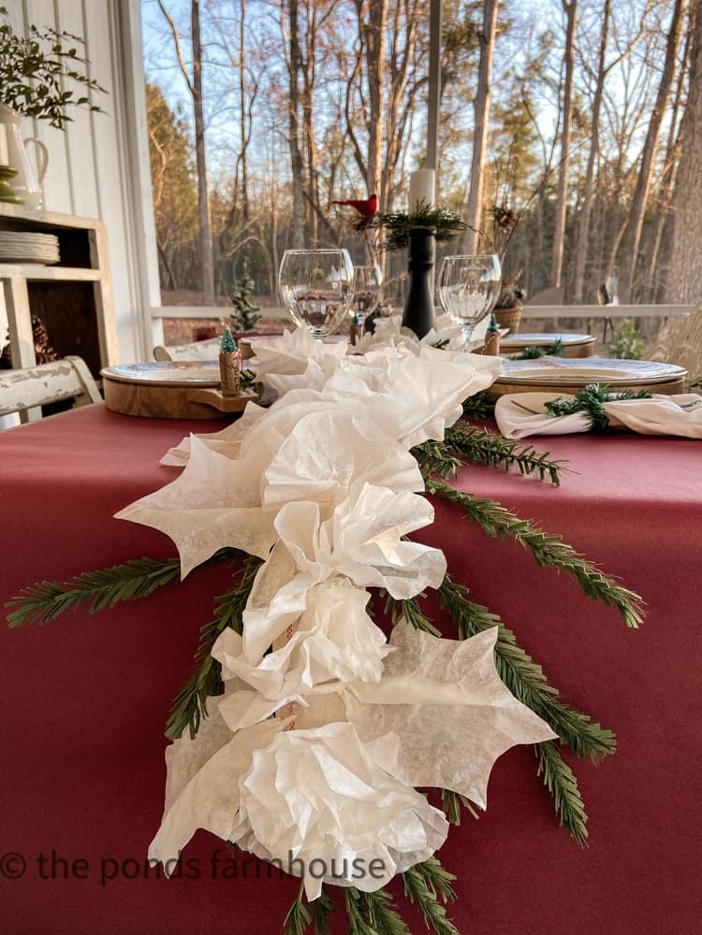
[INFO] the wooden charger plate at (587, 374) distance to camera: 58 inches.
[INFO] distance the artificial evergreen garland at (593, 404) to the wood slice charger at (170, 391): 26 inches.
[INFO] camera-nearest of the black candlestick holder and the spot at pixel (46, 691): The spot at pixel (46, 691).
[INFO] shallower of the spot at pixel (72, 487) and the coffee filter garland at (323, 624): The coffee filter garland at (323, 624).
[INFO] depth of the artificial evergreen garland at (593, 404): 48 inches.
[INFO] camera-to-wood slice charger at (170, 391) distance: 52 inches.
